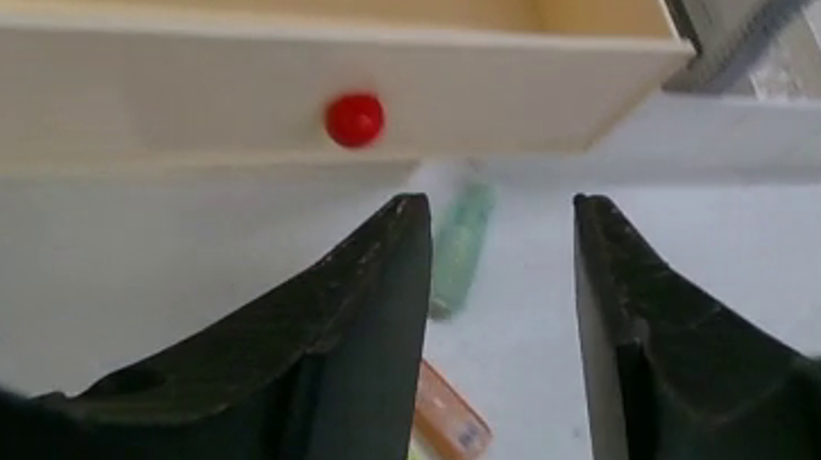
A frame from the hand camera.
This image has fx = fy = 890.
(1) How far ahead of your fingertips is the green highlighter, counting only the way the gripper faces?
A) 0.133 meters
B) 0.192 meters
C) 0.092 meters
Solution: B) 0.192 meters
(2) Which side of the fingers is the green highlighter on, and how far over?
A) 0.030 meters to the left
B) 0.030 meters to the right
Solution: A) 0.030 meters to the left
